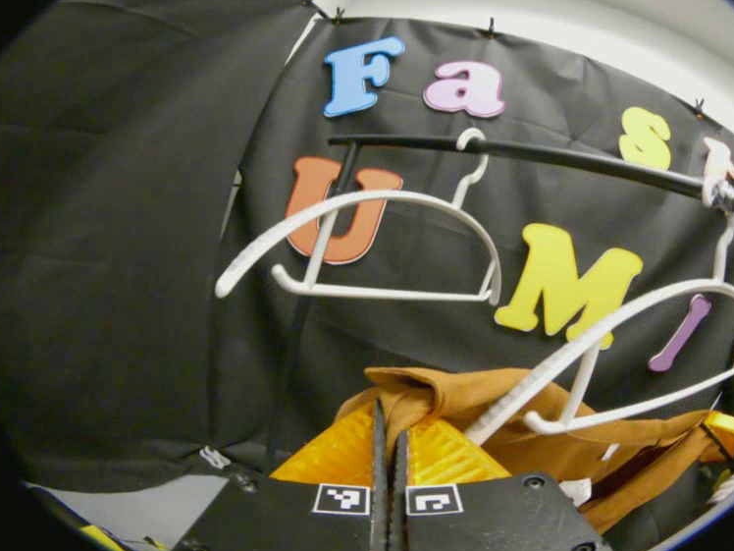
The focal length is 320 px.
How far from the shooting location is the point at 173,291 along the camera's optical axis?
736 mm

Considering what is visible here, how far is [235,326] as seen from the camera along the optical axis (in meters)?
0.879

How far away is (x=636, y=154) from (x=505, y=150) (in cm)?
70.0

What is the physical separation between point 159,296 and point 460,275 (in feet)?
2.579

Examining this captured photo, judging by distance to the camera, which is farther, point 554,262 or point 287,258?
point 287,258

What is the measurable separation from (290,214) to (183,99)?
46.4cm

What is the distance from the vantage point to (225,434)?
92.4 cm

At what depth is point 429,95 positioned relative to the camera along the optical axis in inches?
26.79

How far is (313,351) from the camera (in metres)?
0.826

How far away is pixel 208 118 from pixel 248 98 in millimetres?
136

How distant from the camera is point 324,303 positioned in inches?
31.56

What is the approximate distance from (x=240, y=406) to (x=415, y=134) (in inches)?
42.56

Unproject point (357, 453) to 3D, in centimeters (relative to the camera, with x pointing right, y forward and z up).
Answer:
(-0.5, 9.3, -7.0)

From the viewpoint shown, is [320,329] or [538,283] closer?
[538,283]

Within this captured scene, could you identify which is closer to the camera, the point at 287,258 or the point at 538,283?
the point at 538,283

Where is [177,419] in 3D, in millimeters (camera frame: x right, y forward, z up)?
(-653, 812, -553)

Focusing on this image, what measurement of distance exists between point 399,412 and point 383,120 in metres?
0.791

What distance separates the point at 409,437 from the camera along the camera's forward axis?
104 mm

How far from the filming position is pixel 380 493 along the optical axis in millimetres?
68

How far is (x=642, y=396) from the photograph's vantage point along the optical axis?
58.9 cm

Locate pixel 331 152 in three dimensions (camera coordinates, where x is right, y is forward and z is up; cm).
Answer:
(-9.9, 76.1, 36.3)
